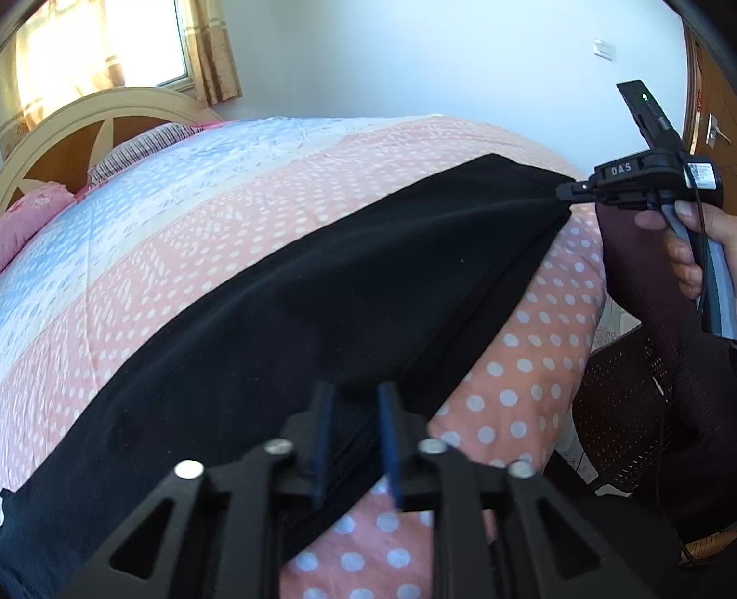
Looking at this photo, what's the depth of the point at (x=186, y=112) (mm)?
1260 millimeters

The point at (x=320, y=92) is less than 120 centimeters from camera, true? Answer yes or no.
no

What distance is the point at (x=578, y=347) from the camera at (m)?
0.173 meters

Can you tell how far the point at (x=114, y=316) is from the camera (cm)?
20.4 centimeters

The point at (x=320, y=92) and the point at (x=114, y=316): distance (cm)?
194.4 centimeters

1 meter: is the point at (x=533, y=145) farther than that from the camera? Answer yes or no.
no

